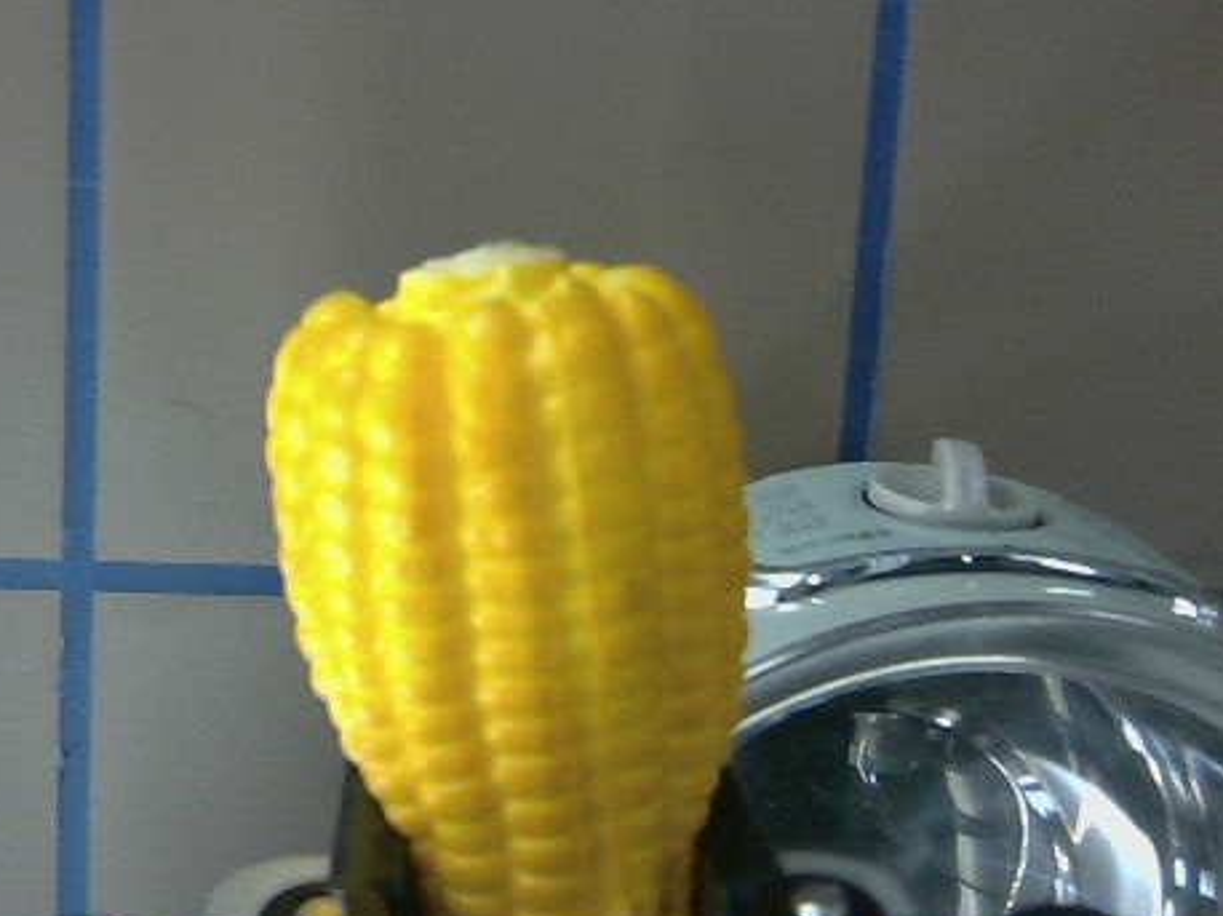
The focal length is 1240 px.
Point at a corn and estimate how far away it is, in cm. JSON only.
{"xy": [508, 441], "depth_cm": 11.8}
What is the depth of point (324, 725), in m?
0.390
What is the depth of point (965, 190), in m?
0.375
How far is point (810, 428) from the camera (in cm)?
38.2
